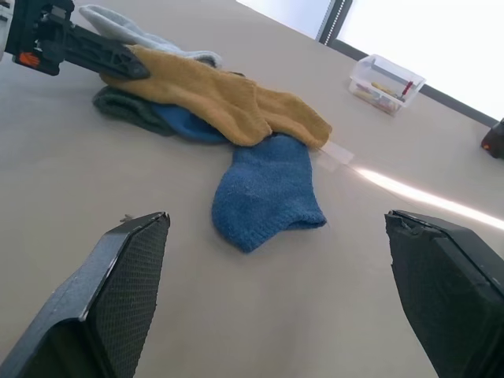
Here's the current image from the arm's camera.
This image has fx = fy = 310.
The actual distance between the cloth located at x=264, y=197 and the blue sock located at x=183, y=121 is close to 10.8 cm.
The estimate for the length of the blue sock located at x=183, y=121 is 6.7 cm.
The distance between the lens and the cloth located at x=264, y=197 is 24.1 cm.
